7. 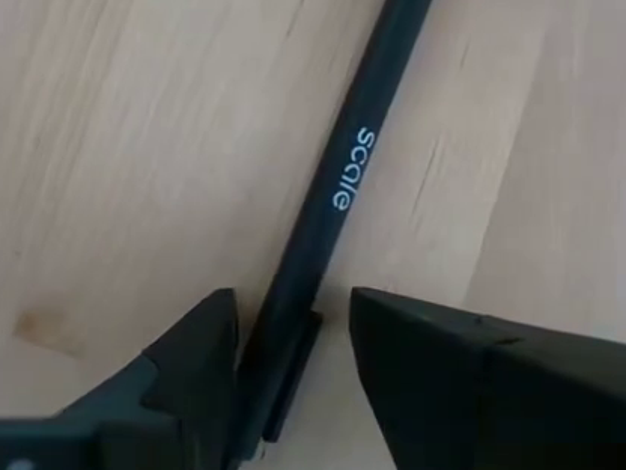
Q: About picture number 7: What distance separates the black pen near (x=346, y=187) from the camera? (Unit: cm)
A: 10.0
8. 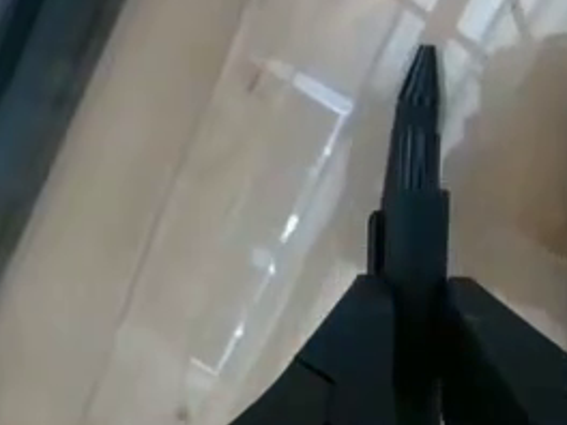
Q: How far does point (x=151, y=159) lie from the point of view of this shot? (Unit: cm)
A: 19.0
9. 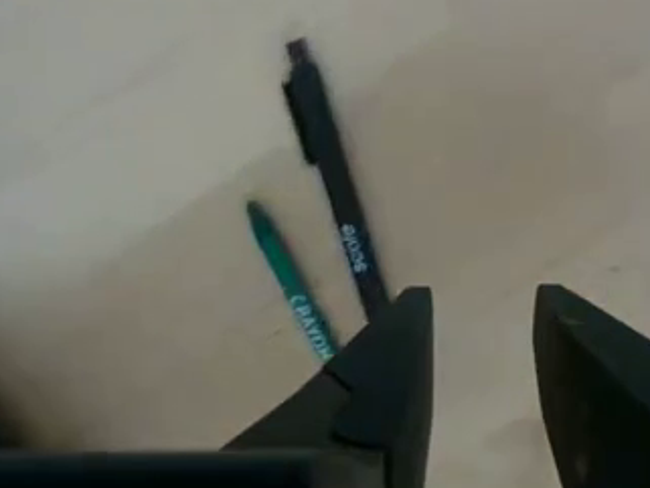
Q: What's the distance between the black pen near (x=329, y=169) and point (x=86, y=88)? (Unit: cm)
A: 8.7
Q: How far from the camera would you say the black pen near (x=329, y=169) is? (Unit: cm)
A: 23.2
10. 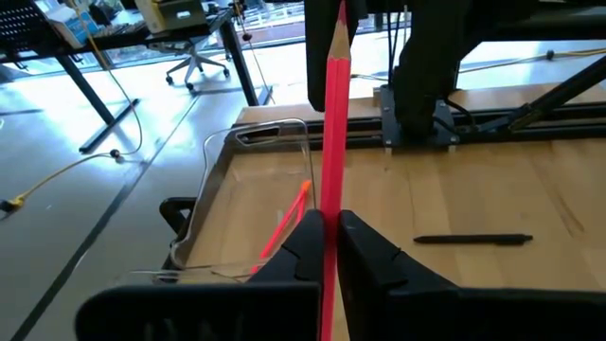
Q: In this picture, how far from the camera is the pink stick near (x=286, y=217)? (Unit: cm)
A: 48.0
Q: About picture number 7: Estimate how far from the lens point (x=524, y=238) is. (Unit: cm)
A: 11.0
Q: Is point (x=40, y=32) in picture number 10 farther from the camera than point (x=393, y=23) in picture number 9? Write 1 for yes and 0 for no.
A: 1
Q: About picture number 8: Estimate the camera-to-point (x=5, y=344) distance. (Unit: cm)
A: 21.7
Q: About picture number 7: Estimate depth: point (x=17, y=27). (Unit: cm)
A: 9.1
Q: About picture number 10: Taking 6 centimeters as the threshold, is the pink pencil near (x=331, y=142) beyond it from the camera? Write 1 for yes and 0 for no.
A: 1
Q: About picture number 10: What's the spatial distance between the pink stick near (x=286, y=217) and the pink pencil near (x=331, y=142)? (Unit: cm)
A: 38.9
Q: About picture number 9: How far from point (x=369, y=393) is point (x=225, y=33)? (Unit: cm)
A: 17.9
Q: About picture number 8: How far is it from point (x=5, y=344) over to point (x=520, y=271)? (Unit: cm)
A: 15.1
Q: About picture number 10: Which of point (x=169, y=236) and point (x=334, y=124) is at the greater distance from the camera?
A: point (x=169, y=236)
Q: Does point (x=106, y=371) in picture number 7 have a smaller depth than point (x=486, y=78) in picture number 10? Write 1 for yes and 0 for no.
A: 1
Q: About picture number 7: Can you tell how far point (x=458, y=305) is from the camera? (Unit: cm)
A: 10.7
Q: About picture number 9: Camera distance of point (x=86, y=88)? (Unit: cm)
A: 23.4
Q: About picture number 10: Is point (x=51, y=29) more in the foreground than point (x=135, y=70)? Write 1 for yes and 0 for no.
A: 1
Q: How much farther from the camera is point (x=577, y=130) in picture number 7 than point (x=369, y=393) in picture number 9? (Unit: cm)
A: 4.2
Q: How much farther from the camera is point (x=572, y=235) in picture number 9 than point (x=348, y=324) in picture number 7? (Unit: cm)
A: 12.9
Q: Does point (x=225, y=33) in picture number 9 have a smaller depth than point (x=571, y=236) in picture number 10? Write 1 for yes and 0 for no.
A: 1
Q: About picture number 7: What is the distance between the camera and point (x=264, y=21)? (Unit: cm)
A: 10.0
